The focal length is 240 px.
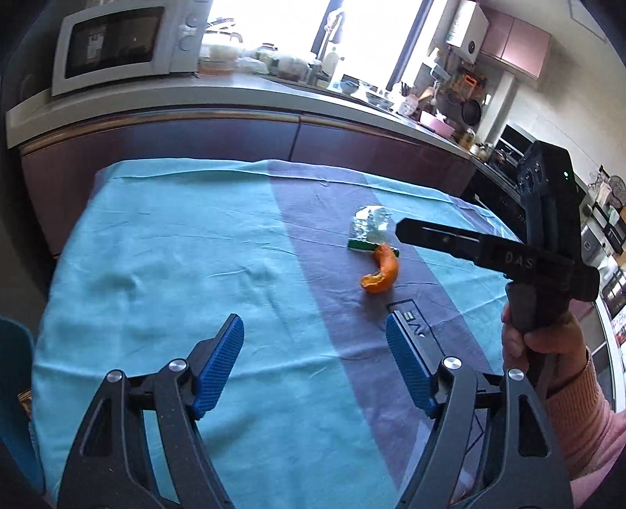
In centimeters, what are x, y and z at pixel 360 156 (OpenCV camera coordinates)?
(15.5, -32.9, 76.2)

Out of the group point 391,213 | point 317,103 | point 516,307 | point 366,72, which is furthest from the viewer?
point 366,72

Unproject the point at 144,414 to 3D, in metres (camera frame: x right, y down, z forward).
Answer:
(-0.097, 0.092, 0.087)

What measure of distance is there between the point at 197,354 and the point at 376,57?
5.791ft

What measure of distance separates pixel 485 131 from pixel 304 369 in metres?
2.196

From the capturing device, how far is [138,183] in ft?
0.717

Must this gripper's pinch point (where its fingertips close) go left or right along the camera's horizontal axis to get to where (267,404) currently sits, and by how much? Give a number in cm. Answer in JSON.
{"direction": "left", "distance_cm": 2.8}

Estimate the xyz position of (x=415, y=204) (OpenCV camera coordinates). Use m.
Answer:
(0.182, -0.087, 0.403)

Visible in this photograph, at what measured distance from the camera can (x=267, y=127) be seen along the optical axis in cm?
51.8

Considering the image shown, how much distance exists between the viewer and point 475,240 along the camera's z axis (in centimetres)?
11.6

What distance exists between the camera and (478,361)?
0.624 ft

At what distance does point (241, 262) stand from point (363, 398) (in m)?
0.143

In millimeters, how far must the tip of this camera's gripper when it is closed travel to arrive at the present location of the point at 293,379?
49

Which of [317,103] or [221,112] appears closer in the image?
[221,112]

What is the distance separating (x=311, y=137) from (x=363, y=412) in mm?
638

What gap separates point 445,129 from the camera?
1.176m

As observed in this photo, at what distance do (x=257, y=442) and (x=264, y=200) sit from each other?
23.9 cm

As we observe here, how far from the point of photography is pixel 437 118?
3.798ft

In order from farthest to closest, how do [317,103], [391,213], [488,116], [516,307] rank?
[488,116] > [317,103] > [391,213] > [516,307]

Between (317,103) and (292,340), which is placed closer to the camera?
(292,340)

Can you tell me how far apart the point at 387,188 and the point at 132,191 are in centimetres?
38.9

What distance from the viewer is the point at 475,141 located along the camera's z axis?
1.468 m

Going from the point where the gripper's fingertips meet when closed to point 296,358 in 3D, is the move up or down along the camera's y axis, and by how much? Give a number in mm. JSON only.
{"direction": "down", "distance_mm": 36}

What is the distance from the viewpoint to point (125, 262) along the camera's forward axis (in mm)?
150

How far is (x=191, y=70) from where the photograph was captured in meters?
0.447

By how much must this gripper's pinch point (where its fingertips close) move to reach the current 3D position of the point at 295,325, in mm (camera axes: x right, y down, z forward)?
(-14, 18, 39)

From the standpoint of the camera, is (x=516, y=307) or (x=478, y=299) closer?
(x=516, y=307)
